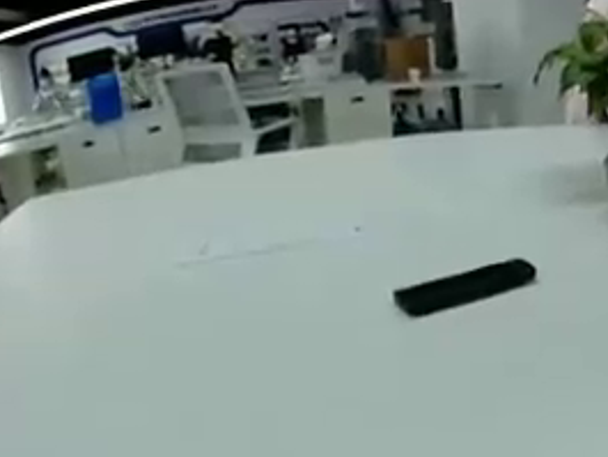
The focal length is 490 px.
closer: the spot at (33,76) or the spot at (122,205) - the spot at (122,205)
the spot at (251,97) / the spot at (604,350) distance - 2632 millimeters
the spot at (379,173) distance from viewpoint - 894 millimeters
